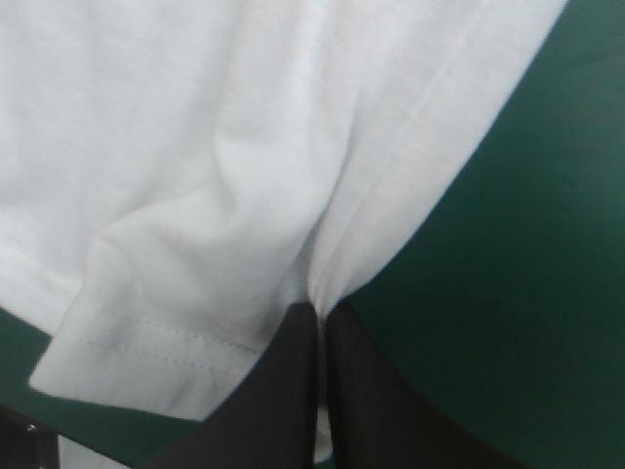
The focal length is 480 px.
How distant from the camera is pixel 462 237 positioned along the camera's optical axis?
0.328 feet

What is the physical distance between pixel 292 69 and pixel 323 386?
7.0 cm

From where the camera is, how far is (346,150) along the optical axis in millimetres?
102

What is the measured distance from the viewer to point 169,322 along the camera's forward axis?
0.130m

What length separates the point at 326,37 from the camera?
9.6cm

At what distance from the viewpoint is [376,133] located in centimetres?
9.9

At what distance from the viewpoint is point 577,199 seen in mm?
90

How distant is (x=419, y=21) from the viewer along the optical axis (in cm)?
9.2

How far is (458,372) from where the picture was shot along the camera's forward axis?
4.42 inches

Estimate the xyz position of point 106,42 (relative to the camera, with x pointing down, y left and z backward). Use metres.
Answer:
(-0.037, 0.045, -0.108)

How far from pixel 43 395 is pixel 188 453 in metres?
0.123

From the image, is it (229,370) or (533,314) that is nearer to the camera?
(533,314)

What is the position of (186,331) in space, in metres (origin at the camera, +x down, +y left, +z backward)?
(0.032, 0.034, -0.130)

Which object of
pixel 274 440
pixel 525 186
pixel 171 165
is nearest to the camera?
pixel 274 440

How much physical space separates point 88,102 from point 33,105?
0.045ft

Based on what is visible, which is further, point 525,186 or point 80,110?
point 80,110

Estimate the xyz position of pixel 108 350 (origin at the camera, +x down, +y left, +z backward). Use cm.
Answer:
(3.8, 5.5, -13.2)

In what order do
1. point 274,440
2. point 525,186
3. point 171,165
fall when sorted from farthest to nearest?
point 171,165 > point 525,186 > point 274,440

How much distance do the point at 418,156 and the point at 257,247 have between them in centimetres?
4.1

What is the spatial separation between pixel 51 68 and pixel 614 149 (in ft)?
0.386

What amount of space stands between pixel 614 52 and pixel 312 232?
6.6 centimetres

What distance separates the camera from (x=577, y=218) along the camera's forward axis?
9.1cm

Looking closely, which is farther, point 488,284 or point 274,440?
point 488,284
